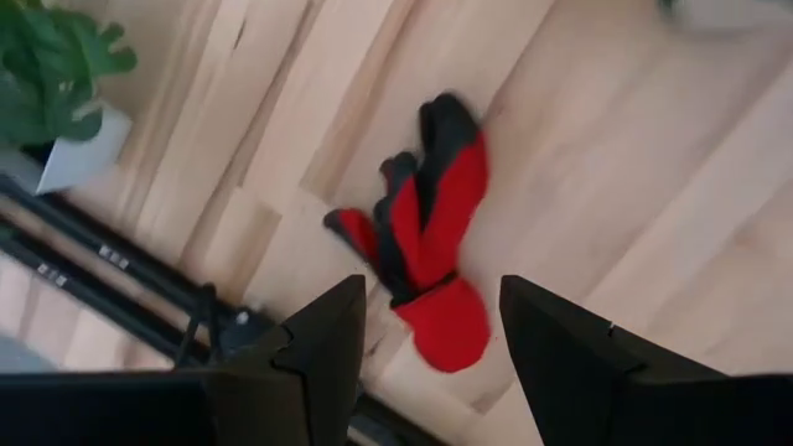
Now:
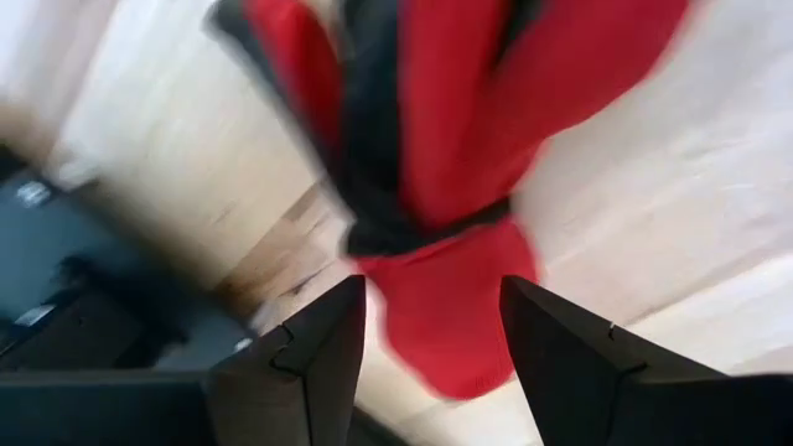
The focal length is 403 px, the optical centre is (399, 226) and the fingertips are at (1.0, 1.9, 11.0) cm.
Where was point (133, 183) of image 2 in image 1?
[283, 307]
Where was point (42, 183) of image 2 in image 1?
[246, 312]
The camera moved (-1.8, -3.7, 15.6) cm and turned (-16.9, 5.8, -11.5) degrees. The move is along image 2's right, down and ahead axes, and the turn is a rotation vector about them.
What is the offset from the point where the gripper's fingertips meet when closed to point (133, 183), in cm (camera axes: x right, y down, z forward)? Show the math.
Same point in image 1: (283, 307)
Lens distortion: small
Without the rotation = (283, 307) rotated by (16.9, -5.8, 11.5) degrees = (236, 159)
Parallax in x = 236 - 133 = 103 px
Pixels from centre = 236 - 399 = -163 px
Depth = (focal length * move right - pixels from centre * move ahead) / parallax = (403 * (-1.8) - (-163) * 15.6) / 103 = (-725.4 - (-2542.8)) / 103 = 1817.4 / 103 = 17.6 cm
Right of the camera ≈ -11.8 cm
Down from the camera ≈ -1.9 cm
From the fingertips = (right, down, depth) - fingertips = (-11.8, -1.9, 17.6) - (1.0, 1.9, 11.0) = (-12.8, -3.8, 6.6) cm
Between the fingers? no
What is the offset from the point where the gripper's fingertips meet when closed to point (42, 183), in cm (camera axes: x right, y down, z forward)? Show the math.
Same point in image 1: (246, 312)
Lens distortion: small
Without the rotation = (246, 312) rotated by (16.9, -5.8, 11.5) degrees = (196, 156)
Parallax in x = 196 - 42 = 154 px
Pixels from centre = 196 - 399 = -203 px
Depth = (focal length * move right - pixels from centre * move ahead) / parallax = (403 * (-1.8) - (-203) * 15.6) / 154 = (-725.4 - (-3166.8)) / 154 = 2441.4 / 154 = 15.9 cm
Right of the camera ≈ -14.3 cm
Down from the camera ≈ -1.7 cm
From the fingertips = (right, down, depth) - fingertips = (-14.3, -1.7, 15.9) - (1.0, 1.9, 11.0) = (-15.3, -3.6, 4.9) cm
Between the fingers? no
